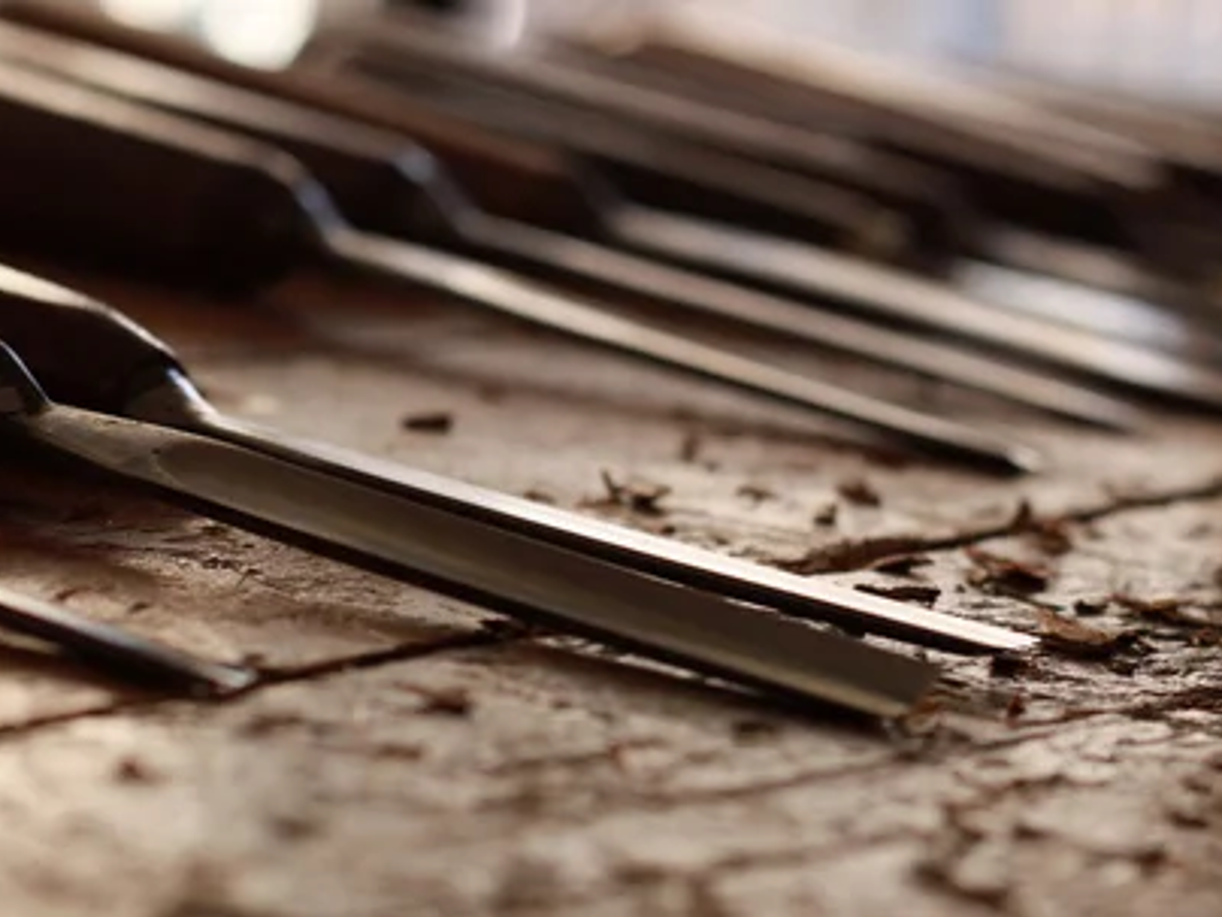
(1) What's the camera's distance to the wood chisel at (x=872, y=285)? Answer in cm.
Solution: approximately 65.4 centimetres
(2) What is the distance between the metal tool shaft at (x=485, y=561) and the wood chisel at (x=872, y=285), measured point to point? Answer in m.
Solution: approximately 0.251 metres
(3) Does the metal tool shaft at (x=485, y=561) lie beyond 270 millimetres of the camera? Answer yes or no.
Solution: yes
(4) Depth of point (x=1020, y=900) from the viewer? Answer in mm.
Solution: approximately 368 millimetres
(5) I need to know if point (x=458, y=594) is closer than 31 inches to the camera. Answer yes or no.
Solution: yes
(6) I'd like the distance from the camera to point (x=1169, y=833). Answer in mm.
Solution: approximately 385 millimetres
